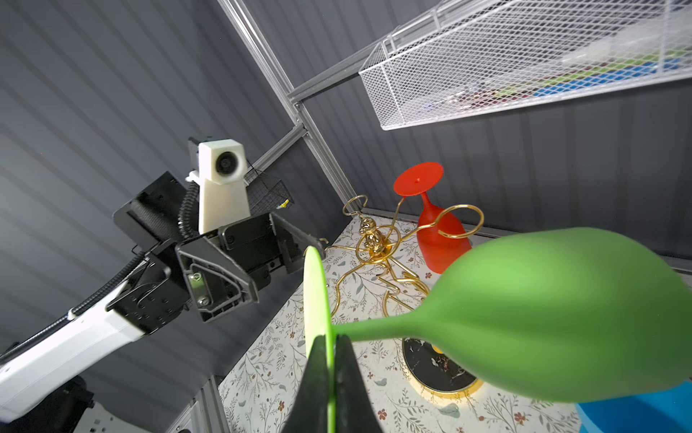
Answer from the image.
**Question:** Estimate the camera's range to pixel (x=214, y=252).
(A) 0.090 m
(B) 0.042 m
(C) 0.191 m
**Answer:** C

**Question:** Tell me if pixel (x=125, y=309) is farther away than pixel (x=337, y=392).
(A) No
(B) Yes
**Answer:** B

**Question:** Is the camera more than 0.3 m away from pixel (x=236, y=67)?
(A) No
(B) Yes
**Answer:** B

**Question:** How long would a straight line from pixel (x=203, y=145) to pixel (x=194, y=14) be?
(A) 2.407 m
(B) 1.269 m
(C) 0.670 m
**Answer:** C

**Question:** Find the distance between pixel (x=194, y=14) and the camera.
(A) 0.639 m
(B) 1.383 m
(C) 0.295 m
(D) 2.993 m
**Answer:** A

**Question:** please estimate depth for pixel (x=366, y=156)
(A) 1.534 m
(B) 0.777 m
**Answer:** B

**Question:** What's the distance to pixel (x=203, y=145) from the camera position?
(A) 0.416 m
(B) 0.201 m
(C) 0.097 m
(D) 0.047 m
**Answer:** B

**Question:** How far off is pixel (x=337, y=392) from pixel (x=236, y=67)?
(A) 0.411 m
(B) 0.831 m
**Answer:** B

